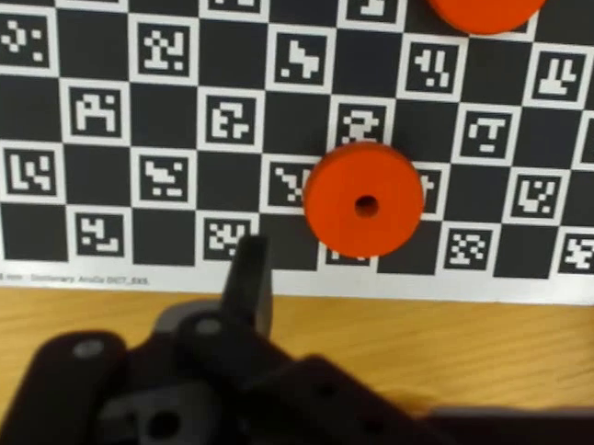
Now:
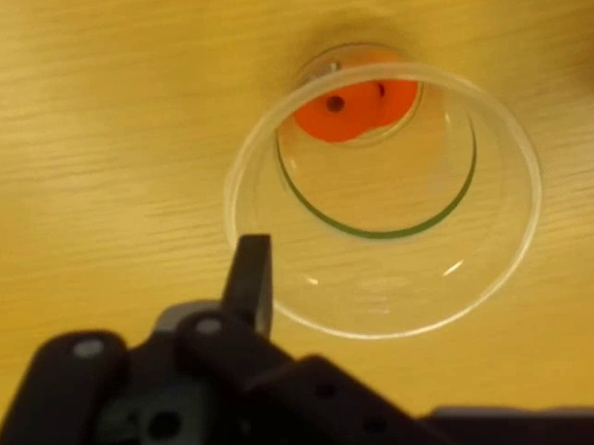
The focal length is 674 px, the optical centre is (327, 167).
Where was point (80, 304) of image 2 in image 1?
out of view
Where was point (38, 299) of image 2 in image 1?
out of view
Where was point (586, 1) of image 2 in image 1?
out of view
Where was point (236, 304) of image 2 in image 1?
on the gripper
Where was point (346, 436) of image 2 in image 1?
on the gripper
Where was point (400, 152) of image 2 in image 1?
out of view
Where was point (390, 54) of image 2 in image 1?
hidden
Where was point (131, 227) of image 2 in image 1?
out of view
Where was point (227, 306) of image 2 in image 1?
on the gripper
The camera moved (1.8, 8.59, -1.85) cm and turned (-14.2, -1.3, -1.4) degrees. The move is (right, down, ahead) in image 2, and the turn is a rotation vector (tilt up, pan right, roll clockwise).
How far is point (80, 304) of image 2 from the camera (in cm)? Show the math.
Same point in image 1: out of view, so can't triangulate
Estimated depth ≈ 35.2 cm
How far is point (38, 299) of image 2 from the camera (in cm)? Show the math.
Same point in image 1: out of view, so can't triangulate
Estimated depth ≈ 34.9 cm
